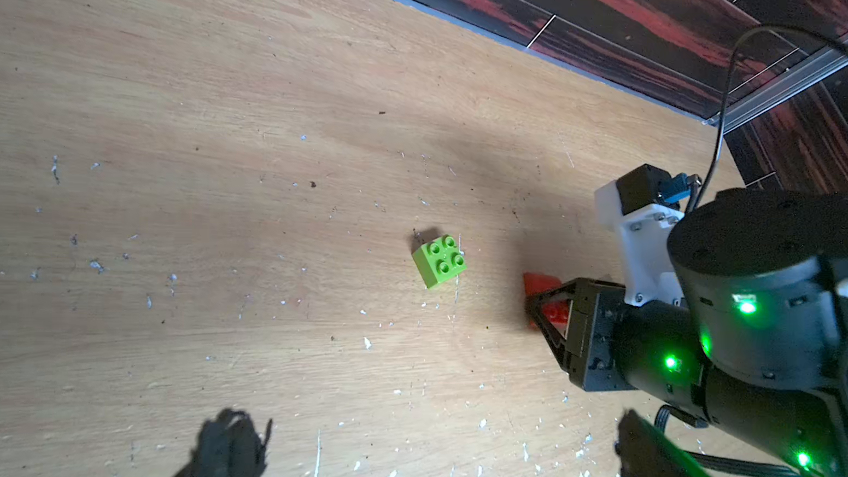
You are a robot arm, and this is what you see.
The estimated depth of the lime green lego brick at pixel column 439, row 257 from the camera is 0.300 m.
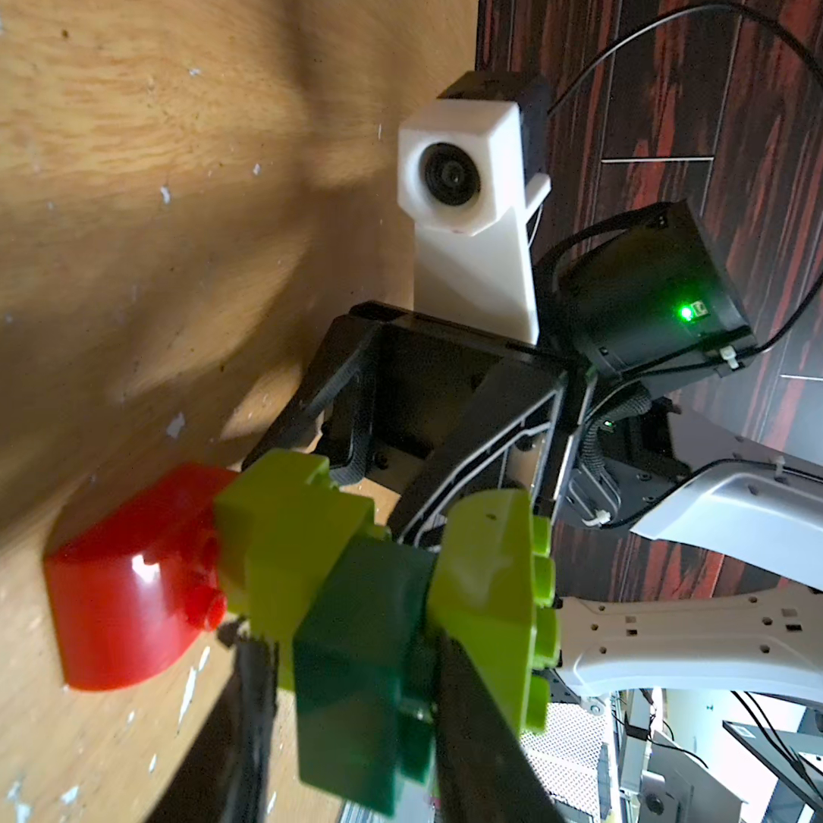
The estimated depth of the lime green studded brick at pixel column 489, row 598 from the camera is 0.105 m.
